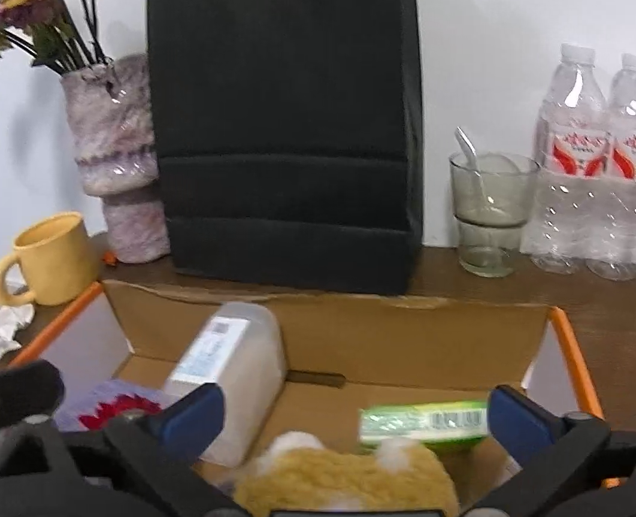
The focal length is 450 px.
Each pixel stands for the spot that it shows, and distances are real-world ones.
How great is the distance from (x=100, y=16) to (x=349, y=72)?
0.41 meters

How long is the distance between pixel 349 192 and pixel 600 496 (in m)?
0.33

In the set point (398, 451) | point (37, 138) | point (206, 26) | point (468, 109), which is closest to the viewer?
point (398, 451)

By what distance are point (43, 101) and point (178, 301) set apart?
1.765 ft

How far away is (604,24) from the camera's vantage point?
316 millimetres

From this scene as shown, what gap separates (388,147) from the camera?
336 mm

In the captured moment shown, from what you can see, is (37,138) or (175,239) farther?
(37,138)

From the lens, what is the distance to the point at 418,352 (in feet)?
0.89

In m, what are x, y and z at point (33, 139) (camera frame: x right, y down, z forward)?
(-0.493, -0.208, 0.634)

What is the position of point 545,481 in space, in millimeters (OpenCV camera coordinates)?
(37, 37, 60)

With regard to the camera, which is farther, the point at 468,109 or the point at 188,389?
the point at 468,109

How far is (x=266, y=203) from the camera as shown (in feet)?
1.32

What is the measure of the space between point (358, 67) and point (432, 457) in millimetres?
274

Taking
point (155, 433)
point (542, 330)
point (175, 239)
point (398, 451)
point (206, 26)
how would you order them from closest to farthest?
1. point (155, 433)
2. point (398, 451)
3. point (542, 330)
4. point (206, 26)
5. point (175, 239)

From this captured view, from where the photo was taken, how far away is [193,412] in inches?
4.48

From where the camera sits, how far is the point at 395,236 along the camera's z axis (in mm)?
370

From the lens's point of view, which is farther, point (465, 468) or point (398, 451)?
point (465, 468)

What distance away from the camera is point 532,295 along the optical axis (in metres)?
0.38

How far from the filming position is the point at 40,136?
0.62 m

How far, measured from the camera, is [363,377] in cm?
29.3

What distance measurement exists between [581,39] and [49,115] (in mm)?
735

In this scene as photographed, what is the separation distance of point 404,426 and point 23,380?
0.17 m

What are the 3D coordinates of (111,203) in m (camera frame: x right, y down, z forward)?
(-0.241, -0.066, 0.475)
